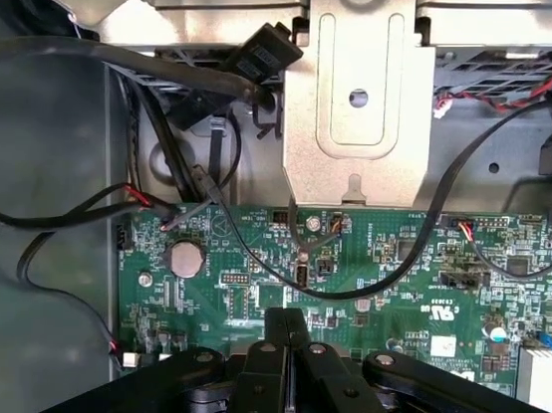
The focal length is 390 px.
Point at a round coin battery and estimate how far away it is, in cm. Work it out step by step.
Location: (184, 260)
Endpoints: (171, 243), (199, 271)
Apparent size = sqrt((199 - 171)**2 + (271 - 243)**2) = 40 px
Physical size ~ 2.2 cm
Depth = focal length * physical size / apparent size = 390 * 2.2 / 40 = 21.5 cm
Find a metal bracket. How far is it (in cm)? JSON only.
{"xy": [360, 100], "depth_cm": 12.9}
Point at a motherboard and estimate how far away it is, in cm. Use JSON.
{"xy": [393, 268], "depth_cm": 21.6}
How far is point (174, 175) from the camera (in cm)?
22.6
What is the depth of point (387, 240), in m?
0.215
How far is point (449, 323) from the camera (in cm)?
21.6
